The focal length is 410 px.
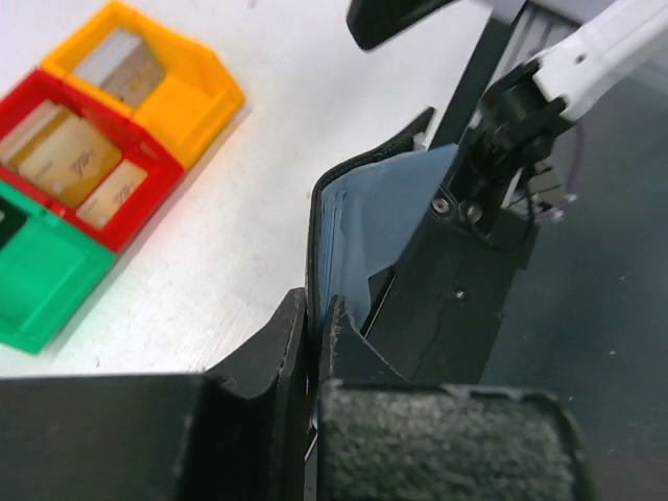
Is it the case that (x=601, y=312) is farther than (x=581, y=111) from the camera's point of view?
Yes

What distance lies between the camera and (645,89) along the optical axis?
0.602 metres

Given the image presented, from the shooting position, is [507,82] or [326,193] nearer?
[326,193]

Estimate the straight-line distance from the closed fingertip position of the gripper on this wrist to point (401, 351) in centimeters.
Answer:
32.7

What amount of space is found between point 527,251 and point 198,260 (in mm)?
394

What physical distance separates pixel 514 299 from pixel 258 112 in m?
0.394

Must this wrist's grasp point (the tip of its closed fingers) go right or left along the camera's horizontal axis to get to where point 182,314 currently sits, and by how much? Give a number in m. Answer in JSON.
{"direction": "left", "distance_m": 0.157}

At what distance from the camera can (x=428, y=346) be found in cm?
45.8

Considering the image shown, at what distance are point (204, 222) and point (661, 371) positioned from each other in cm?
56.0

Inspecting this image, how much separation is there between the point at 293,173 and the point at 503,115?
0.799 ft

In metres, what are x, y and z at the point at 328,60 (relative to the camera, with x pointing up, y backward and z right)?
(0.270, -0.566, -0.005)

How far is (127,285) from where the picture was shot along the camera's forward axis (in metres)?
0.448

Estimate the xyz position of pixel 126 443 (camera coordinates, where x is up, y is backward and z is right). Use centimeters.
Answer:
(-1.4, -3.1, -1.6)

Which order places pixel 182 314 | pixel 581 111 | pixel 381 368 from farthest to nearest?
pixel 182 314 → pixel 581 111 → pixel 381 368

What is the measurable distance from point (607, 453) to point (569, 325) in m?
0.140

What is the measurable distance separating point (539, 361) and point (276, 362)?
464 mm

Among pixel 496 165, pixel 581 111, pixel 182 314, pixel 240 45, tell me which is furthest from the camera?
pixel 240 45

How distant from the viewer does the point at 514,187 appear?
1.724 feet

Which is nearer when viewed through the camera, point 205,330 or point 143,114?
point 205,330

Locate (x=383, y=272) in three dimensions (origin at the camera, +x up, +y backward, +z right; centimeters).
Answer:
(-2.1, -48.3, 6.1)

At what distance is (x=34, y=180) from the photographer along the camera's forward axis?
43.7 centimetres

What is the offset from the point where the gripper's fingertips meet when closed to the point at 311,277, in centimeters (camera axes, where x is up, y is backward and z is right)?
(1.0, 2.4, -0.1)

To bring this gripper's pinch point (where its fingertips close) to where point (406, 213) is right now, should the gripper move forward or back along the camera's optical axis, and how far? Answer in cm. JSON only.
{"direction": "forward", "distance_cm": 5.6}

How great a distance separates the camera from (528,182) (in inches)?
20.82

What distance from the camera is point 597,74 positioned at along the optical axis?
0.357 metres

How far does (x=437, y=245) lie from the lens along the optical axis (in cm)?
49.5

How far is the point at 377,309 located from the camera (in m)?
0.467
